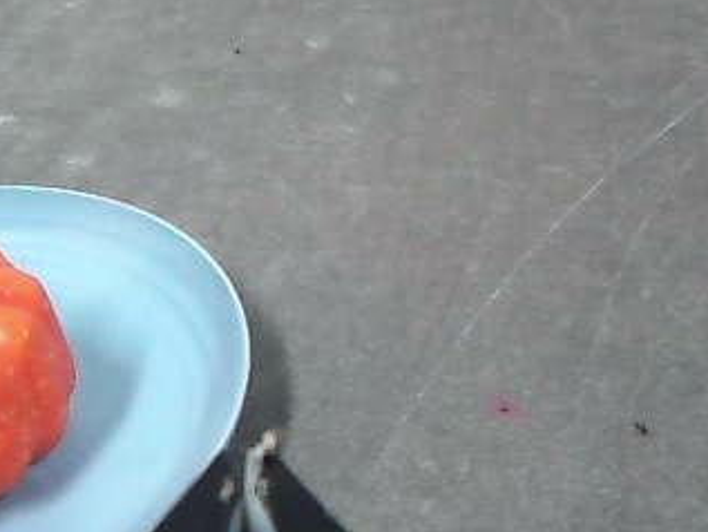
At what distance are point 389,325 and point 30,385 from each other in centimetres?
12.4

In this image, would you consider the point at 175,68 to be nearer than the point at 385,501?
No

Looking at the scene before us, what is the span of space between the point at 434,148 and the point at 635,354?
136mm

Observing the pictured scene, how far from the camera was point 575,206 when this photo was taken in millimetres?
384

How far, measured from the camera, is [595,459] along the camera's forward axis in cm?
28.5

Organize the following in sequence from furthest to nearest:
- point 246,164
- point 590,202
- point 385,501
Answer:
point 246,164 > point 590,202 > point 385,501

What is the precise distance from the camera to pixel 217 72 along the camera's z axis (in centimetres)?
48.2

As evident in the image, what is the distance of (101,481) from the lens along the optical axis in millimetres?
272

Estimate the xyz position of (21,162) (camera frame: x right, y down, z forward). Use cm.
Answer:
(-14.2, -4.5, 41.8)

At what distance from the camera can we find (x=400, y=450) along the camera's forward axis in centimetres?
28.7

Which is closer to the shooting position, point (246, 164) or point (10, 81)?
point (246, 164)

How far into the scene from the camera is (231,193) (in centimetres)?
39.6

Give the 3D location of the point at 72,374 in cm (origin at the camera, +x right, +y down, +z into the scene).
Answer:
(-7.9, 3.1, 27.7)

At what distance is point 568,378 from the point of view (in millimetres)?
310

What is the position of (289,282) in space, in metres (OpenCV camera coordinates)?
(-0.023, 0.006, 0.350)

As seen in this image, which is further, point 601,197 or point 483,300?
point 601,197

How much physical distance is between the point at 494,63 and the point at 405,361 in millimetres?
212

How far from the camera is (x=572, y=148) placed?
16.40 inches

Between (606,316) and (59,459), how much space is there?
17.7 centimetres

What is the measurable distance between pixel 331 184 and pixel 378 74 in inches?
3.88

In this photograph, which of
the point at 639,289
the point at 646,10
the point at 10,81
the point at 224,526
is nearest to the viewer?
the point at 224,526

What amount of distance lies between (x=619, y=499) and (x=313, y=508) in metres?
0.184

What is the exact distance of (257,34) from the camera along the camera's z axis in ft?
1.696
